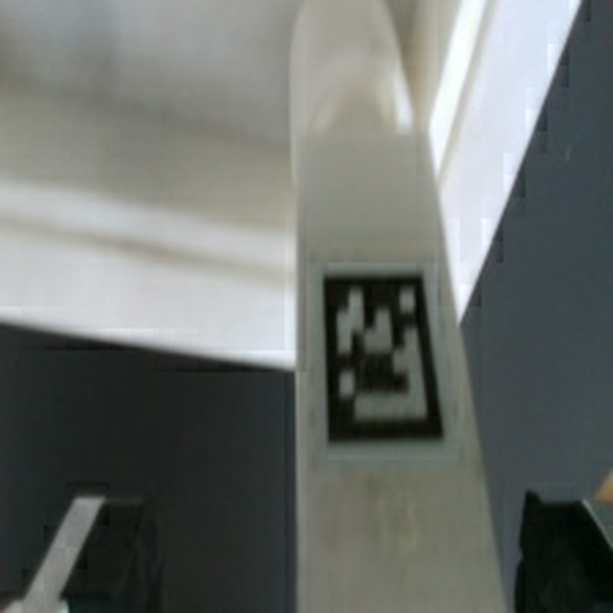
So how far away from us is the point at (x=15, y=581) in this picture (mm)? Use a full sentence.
The range from the camera to the point at (x=15, y=581) is 292 mm.

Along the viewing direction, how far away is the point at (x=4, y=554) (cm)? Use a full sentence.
The point at (x=4, y=554) sits 27.5 cm from the camera.

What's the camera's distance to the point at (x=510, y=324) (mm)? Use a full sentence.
The point at (x=510, y=324) lies at roughly 212 mm from the camera.

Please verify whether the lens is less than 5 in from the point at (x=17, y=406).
no

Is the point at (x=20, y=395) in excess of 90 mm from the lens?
yes

